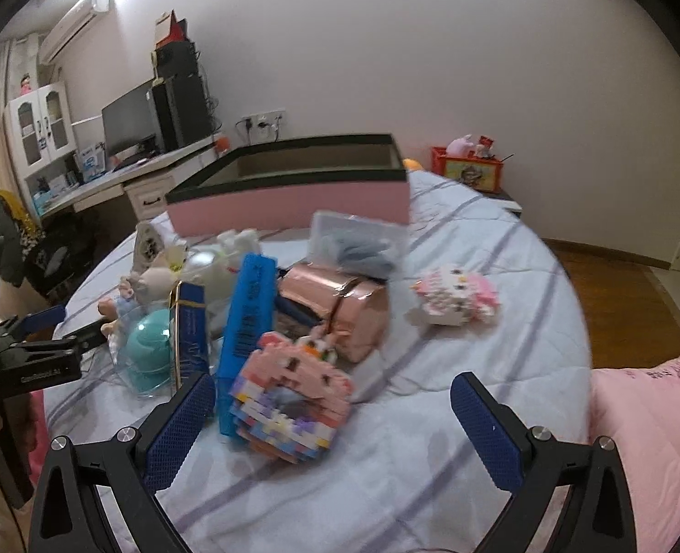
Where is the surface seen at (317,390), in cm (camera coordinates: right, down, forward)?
(-0.9, 4.6, 10.8)

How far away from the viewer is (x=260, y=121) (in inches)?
50.21

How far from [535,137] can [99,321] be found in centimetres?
178.1

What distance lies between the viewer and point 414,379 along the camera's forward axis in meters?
0.138

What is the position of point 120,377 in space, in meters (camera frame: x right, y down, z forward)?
(-0.150, 0.067, 0.141)

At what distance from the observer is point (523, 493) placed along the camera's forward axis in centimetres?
4.0

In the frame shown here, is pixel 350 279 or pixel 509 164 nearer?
pixel 350 279

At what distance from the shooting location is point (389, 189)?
257 mm

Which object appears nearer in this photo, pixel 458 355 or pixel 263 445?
pixel 263 445

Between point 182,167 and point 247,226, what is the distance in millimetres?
1025

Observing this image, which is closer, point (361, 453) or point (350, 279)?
point (361, 453)

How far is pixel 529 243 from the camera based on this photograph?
0.784 feet

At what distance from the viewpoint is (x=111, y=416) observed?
0.117 m

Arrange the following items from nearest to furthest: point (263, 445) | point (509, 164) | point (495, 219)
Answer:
1. point (263, 445)
2. point (495, 219)
3. point (509, 164)

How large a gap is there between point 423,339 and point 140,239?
268 mm

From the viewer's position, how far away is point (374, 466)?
102 millimetres

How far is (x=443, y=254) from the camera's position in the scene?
0.229 metres

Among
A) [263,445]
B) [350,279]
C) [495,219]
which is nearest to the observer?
[263,445]

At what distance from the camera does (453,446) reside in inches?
4.09

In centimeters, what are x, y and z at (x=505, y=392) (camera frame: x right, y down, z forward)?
(8.8, 5.9, 12.2)

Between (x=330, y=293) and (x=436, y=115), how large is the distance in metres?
1.407

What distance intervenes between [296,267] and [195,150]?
127.9 centimetres

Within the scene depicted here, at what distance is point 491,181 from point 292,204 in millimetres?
1211
